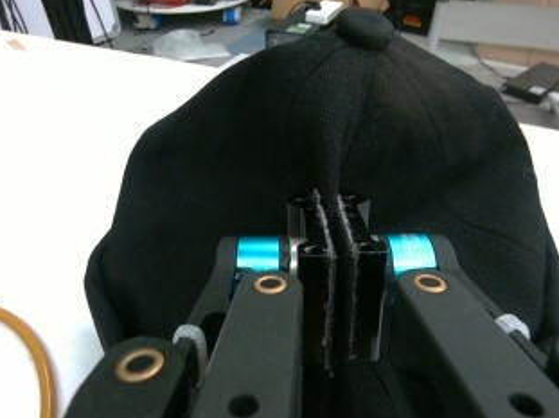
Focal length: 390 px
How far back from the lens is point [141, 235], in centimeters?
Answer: 15.3 cm
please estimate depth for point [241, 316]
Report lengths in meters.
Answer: 0.062 m
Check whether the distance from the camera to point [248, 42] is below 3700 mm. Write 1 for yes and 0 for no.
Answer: 1
